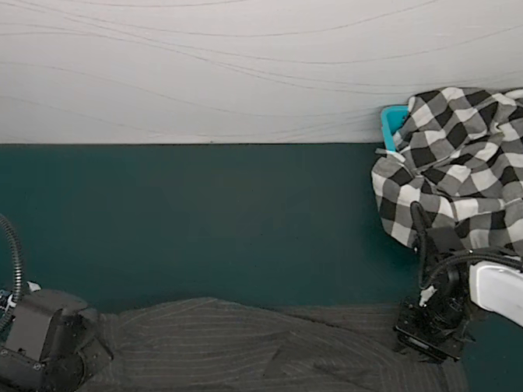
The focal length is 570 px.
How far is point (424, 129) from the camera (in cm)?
114.3
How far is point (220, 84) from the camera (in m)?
1.17
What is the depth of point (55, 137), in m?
1.23
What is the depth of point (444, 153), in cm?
108.2
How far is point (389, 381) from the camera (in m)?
0.90
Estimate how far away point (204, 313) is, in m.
0.88
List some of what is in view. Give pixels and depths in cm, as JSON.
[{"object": "teal plastic basket", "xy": [392, 119], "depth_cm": 116.8}]
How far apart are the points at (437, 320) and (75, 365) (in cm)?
48.9
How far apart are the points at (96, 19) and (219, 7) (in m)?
0.23
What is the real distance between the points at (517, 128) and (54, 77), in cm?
90.6
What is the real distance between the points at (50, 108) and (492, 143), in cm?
89.2
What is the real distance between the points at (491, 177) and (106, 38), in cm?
76.7
